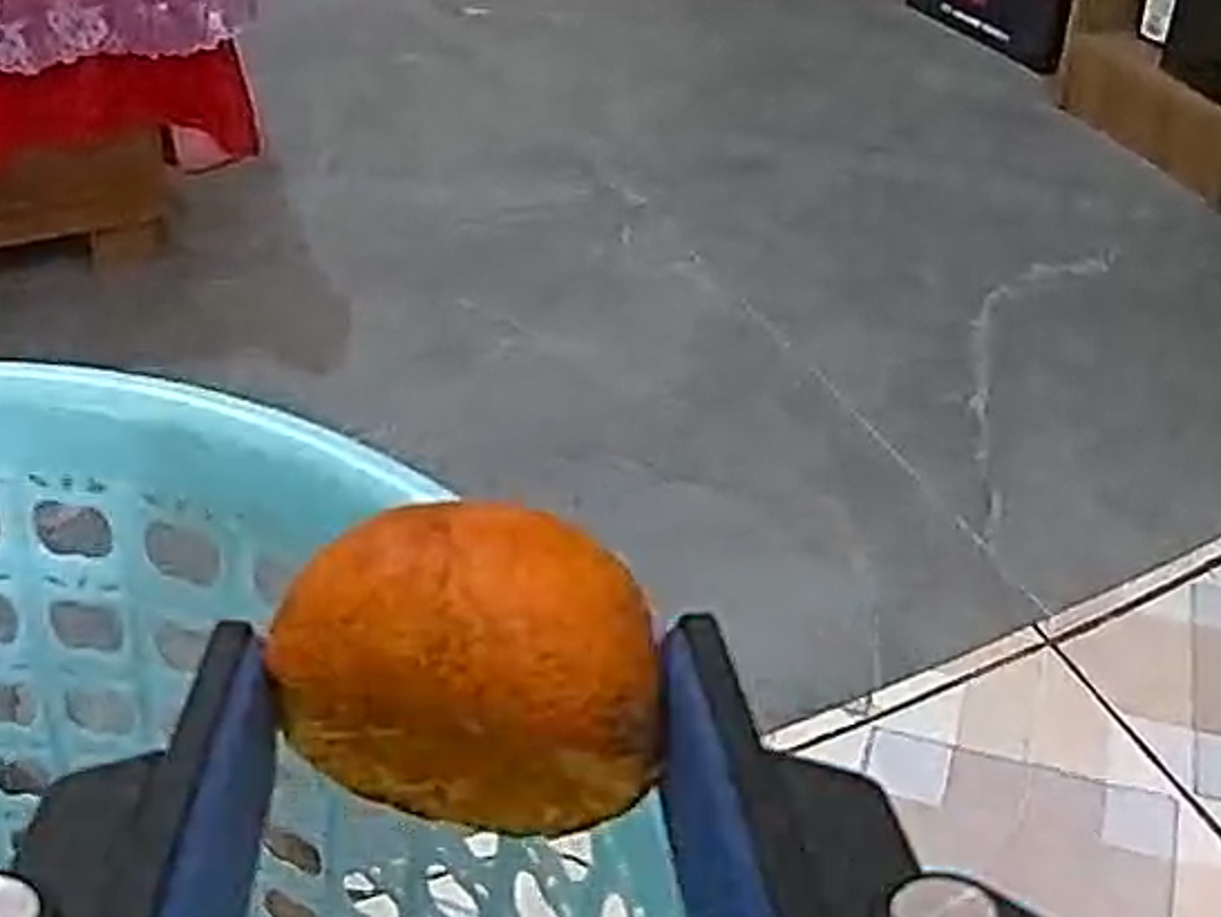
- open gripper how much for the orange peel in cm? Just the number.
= 3
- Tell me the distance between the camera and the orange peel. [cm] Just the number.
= 11
